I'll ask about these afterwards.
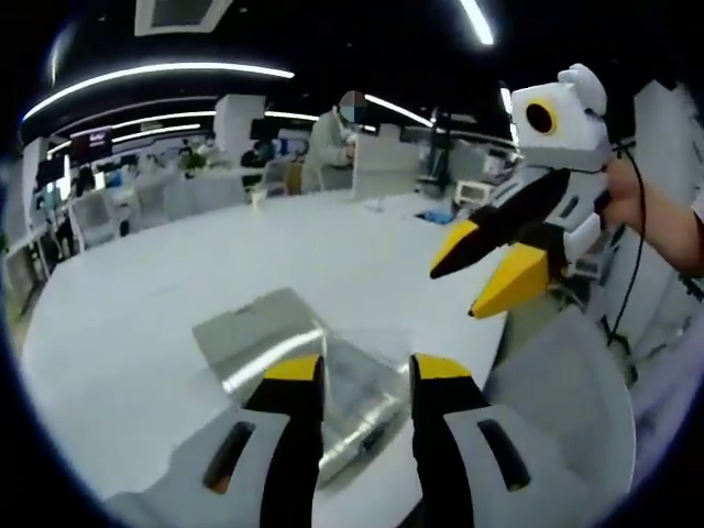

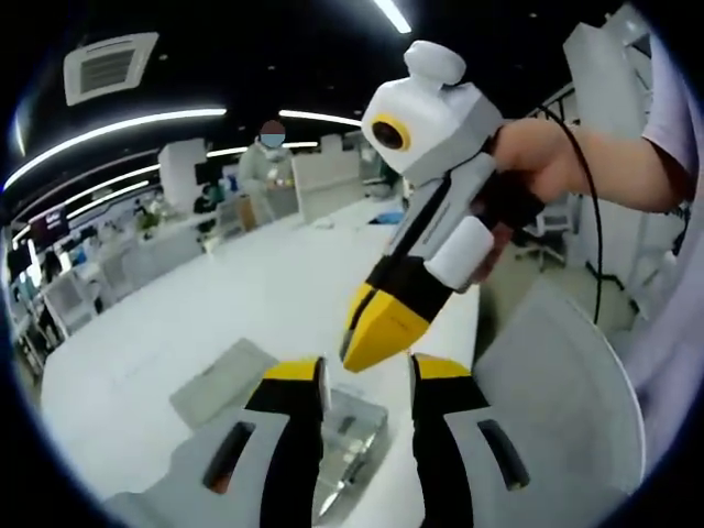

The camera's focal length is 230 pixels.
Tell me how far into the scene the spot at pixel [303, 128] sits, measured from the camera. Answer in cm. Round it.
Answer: 486 centimeters.
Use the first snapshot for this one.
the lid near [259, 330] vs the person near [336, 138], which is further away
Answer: The person.
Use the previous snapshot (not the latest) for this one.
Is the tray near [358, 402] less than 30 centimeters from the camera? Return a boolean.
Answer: True
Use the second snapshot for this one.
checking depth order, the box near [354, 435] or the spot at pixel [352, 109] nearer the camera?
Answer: The box near [354, 435].
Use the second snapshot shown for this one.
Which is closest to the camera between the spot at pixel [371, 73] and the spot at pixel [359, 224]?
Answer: The spot at pixel [359, 224].
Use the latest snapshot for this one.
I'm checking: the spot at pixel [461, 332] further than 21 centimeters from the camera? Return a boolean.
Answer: True
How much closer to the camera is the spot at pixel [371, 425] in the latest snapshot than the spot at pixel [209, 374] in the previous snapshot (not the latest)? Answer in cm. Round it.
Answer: 5 centimeters.
